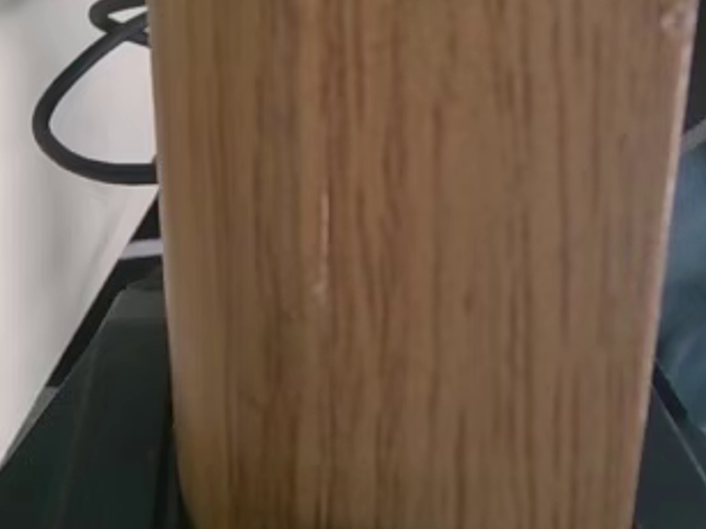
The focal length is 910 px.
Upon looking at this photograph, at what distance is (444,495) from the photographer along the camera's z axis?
5.6 centimetres

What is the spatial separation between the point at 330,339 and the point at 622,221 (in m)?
0.018

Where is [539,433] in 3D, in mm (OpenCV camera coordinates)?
(11, 10, 56)

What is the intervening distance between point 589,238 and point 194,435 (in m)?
0.027

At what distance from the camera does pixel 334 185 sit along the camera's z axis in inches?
2.02

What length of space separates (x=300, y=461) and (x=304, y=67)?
0.023 m

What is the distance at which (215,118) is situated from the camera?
52 millimetres

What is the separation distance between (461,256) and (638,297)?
0.43 inches

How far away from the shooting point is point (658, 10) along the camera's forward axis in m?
0.051

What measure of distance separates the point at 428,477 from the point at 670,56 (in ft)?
0.092

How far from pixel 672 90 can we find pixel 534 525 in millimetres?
27

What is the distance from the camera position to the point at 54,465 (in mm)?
61

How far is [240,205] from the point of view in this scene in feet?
0.171

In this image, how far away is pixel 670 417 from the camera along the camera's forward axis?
70 millimetres

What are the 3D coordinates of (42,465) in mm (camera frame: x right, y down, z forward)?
(-21, 14, 61)

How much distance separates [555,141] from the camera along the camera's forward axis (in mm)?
52

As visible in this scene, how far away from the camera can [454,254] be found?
5.3 cm

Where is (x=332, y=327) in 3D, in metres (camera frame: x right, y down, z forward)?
(-0.001, 0.004, 0.053)
